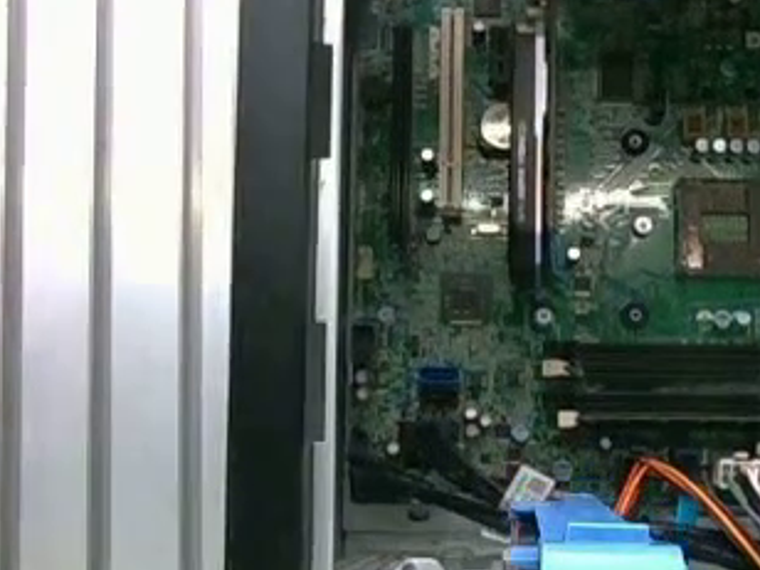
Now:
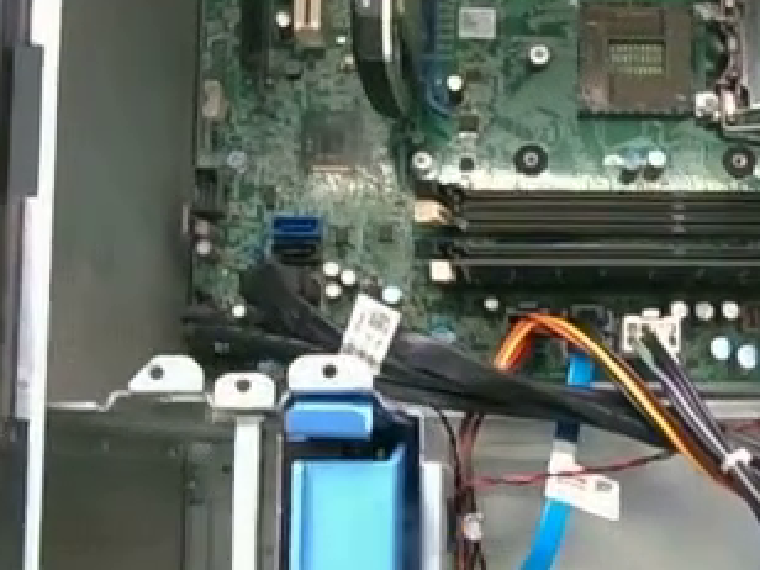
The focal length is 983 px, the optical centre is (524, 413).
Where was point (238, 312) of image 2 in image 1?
[391, 449]
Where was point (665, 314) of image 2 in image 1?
[752, 456]
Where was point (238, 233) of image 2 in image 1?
[386, 376]
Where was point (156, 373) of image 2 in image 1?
[408, 569]
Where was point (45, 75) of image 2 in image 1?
[328, 346]
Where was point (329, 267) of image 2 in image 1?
[469, 411]
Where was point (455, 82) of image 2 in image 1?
[574, 252]
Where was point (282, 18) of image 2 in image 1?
[425, 194]
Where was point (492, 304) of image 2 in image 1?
[606, 443]
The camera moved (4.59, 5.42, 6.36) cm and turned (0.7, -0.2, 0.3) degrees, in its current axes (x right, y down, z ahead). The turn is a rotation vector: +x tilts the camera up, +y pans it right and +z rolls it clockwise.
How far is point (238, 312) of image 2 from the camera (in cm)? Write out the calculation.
Match in image 1: (391, 449)
Lens distortion: small
Without the rotation = (391, 449) rotated by (-0.7, 0.2, -0.3) degrees = (395, 462)
Parallax in x = 395 − 238 = 157 px
Pixels from centre = 395 − 524 = -129 px
Depth = (focal length × move right − pixels from centre × move ahead) / parallax = (983 × 4.59 − (-129) × 6.36) / 157 = (4511.97 − (-820.44)) / 157 = 5332.41 / 157 = 34.0 cm
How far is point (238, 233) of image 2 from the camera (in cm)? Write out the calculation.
Match in image 1: (386, 376)
Lens distortion: small
Without the rotation = (386, 376) rotated by (-0.7, 0.2, -0.3) degrees = (389, 389)
Parallax in y = 389 − 233 = 156 px
Pixels from centre = 389 − 413 = -24 px
Depth = (focal length × move down − pixels from centre × move ahead) / parallax = (983 × 5.42 − (-24) × 6.36) / 156 = (5327.86 − (-152.64)) / 156 = 5480.5 / 156 = 35.1 cm
